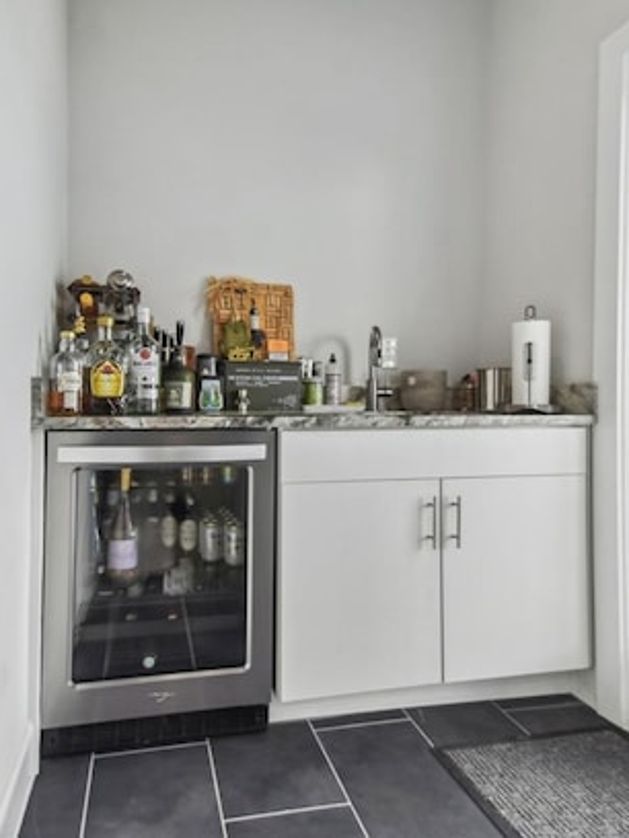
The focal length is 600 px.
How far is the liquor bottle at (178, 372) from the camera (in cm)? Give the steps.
Edges: (174, 339), (176, 413)
Actual size: about 25.1 cm
Apparent size = sqrt((176 - 174)^2 + (413 - 339)^2) = 74 px
Distance from the camera = focal length * actual size / apparent size = 600 * 25.1 / 74 = 203.5 cm
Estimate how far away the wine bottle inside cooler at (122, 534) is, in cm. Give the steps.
Edges: (122, 468), (122, 586)
Actual size: about 35.0 cm
Apparent size = 586 - 468 = 118 px
Distance from the camera = focal length * actual size / apparent size = 600 * 35.0 / 118 = 178.0 cm
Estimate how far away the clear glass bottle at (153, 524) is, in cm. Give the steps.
Edges: (156, 482), (152, 576)
Actual size: about 28.6 cm
Apparent size = sqrt((156 - 152)^2 + (576 - 482)^2) = 94 px
Distance from the camera = focal length * actual size / apparent size = 600 * 28.6 / 94 = 182.6 cm
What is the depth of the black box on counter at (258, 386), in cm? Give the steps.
Edges: (223, 386), (302, 386)
Actual size: about 27.3 cm
Apparent size = 302 - 223 = 79 px
Distance from the camera = focal length * actual size / apparent size = 600 * 27.3 / 79 = 207.3 cm
